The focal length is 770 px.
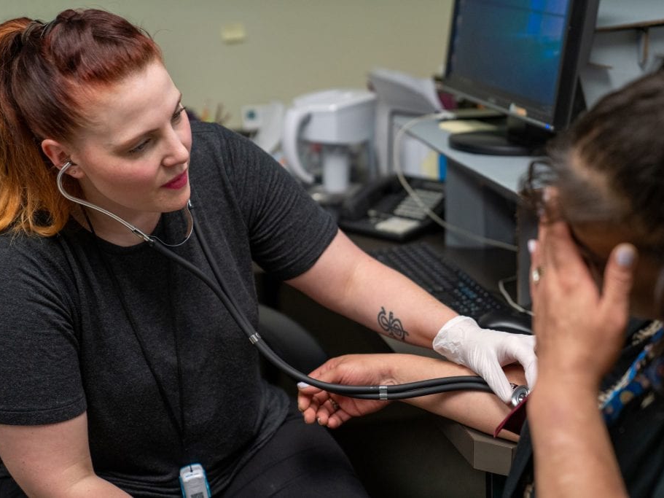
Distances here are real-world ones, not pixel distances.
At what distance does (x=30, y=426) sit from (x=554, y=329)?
706 mm

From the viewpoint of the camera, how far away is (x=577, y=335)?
752 mm

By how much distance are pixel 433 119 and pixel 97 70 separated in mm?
1114

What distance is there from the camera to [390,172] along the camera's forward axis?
220cm

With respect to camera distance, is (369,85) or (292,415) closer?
(292,415)

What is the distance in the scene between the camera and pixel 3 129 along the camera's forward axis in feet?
3.58

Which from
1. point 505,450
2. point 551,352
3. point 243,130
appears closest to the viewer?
point 551,352

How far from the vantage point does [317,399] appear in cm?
121

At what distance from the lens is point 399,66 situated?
8.31ft

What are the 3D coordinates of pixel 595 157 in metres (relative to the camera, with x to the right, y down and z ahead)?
(0.24, -0.08, 0.71)

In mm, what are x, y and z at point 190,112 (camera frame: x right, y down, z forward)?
(-359, -346, 1966)

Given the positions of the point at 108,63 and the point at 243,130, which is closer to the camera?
the point at 108,63

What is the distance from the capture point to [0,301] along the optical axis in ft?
3.46

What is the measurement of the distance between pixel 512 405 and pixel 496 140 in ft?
2.51

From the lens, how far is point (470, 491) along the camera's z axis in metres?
1.20

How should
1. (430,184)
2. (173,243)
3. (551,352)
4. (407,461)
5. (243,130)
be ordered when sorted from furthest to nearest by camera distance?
1. (243,130)
2. (430,184)
3. (407,461)
4. (173,243)
5. (551,352)

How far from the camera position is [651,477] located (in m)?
0.81

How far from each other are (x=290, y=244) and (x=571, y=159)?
67 centimetres

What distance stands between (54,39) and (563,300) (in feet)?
2.51

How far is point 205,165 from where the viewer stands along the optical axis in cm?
128

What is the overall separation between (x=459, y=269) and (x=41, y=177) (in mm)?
839

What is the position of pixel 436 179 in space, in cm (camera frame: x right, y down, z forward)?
(28, -19, 208)

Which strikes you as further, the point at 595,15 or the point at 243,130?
the point at 243,130
